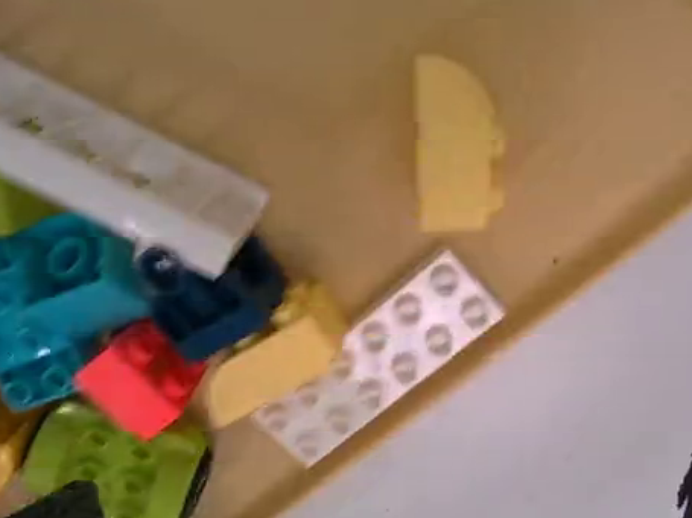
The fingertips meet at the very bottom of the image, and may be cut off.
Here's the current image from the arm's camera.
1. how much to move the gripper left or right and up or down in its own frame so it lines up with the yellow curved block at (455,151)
right: 0.7 inches, up: 1.4 inches
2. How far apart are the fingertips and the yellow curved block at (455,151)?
4.1 inches
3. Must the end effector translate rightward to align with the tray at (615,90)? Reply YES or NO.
YES
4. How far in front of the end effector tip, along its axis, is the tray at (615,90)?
5.0 inches
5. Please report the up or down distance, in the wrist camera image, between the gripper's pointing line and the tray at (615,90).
up: 1.9 inches
